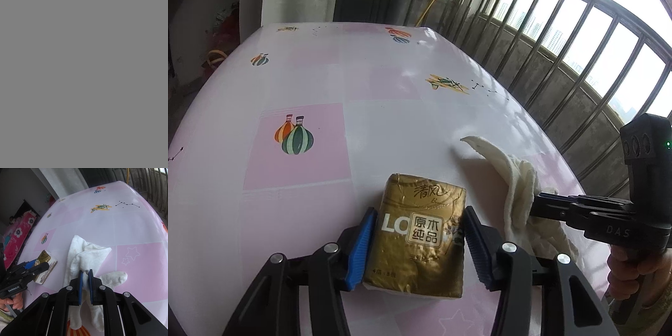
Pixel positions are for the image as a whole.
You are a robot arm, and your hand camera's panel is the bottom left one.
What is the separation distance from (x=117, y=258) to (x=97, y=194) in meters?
0.342

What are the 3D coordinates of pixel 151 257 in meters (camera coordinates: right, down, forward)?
(0.111, 0.009, 0.096)

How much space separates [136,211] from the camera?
15.5 centimetres

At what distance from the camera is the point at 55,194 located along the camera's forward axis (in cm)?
67.7

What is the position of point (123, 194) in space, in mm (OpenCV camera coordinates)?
(153, -225, 223)

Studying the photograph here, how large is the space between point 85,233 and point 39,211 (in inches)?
91.46

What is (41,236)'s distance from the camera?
0.300m

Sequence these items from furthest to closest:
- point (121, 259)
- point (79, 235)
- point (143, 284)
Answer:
1. point (79, 235)
2. point (121, 259)
3. point (143, 284)

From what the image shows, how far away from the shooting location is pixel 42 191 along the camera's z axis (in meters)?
1.192

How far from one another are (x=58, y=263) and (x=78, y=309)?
0.115 m

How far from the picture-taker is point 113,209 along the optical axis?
19.5cm

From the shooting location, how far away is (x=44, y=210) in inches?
68.84

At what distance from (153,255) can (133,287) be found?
0.063 m

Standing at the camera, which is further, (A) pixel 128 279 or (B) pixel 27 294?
(B) pixel 27 294

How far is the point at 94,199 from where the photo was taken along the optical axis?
11.05 inches

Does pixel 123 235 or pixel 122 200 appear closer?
pixel 123 235

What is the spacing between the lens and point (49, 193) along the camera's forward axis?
3.525 feet

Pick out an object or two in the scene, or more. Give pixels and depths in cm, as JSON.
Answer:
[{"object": "crumpled white cloth", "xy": [85, 255], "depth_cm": 11.7}]
